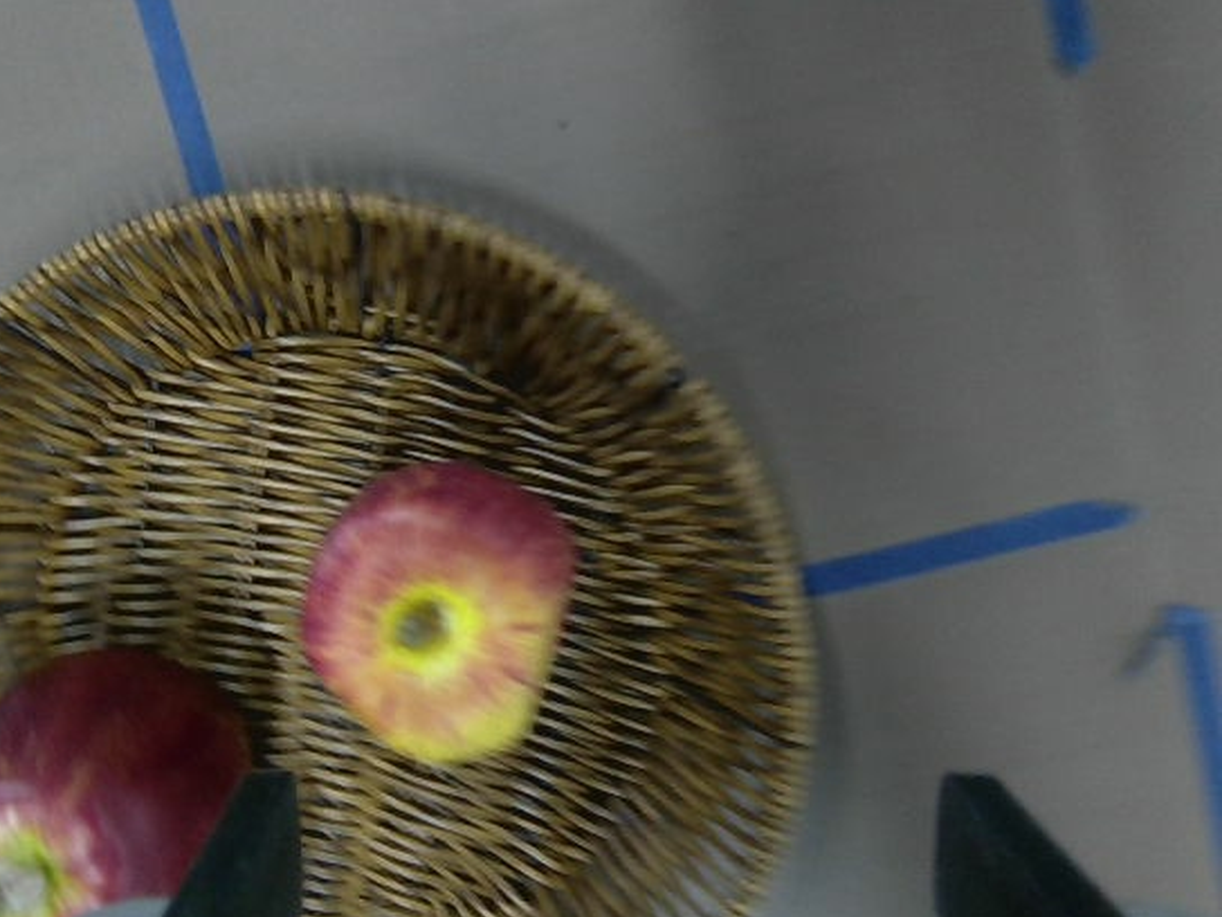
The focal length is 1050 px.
width across the apple at x=441, y=583 ... 64 mm
the apple at x=441, y=583 depth (from camera) ... 253 mm
